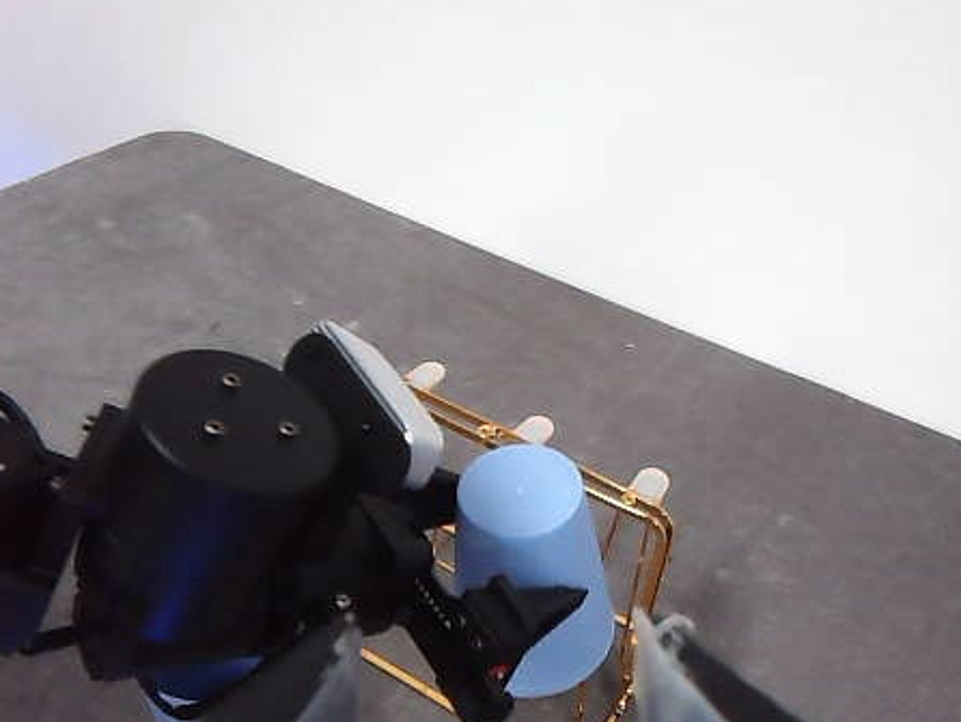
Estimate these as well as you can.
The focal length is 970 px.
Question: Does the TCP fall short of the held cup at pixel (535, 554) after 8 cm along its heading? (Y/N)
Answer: Y

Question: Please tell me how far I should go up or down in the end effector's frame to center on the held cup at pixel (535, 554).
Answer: down: 8.1 cm

